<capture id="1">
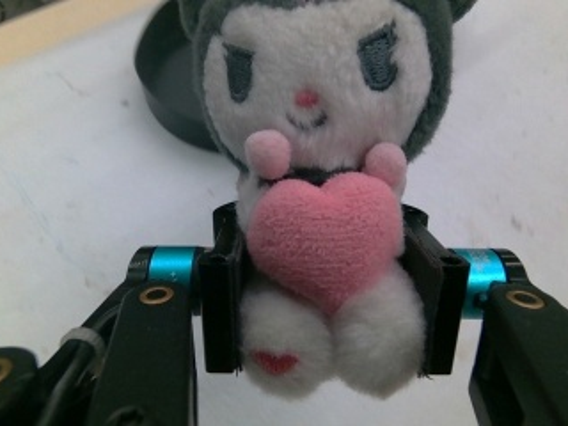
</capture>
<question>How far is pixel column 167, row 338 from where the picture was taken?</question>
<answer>6.1 cm</answer>
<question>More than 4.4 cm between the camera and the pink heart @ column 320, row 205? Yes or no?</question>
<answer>yes</answer>
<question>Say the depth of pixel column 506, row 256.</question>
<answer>8.7 cm</answer>
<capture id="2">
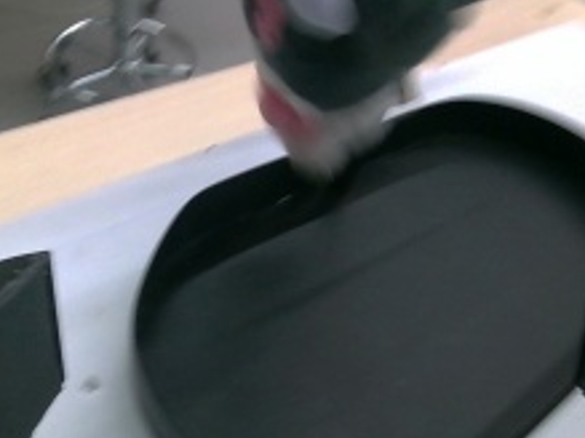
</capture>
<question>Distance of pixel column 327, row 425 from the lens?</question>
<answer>21.5 cm</answer>
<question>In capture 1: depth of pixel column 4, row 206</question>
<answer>22.8 cm</answer>
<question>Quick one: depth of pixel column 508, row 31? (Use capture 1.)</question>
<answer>35.1 cm</answer>
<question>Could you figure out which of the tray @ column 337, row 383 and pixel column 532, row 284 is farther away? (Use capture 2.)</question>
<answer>pixel column 532, row 284</answer>
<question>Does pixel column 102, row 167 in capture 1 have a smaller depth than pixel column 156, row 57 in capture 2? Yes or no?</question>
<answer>yes</answer>
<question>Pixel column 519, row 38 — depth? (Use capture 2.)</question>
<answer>50.8 cm</answer>
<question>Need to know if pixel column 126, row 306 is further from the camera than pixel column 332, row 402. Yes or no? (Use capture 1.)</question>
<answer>no</answer>
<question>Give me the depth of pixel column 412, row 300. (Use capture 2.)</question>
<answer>26.8 cm</answer>
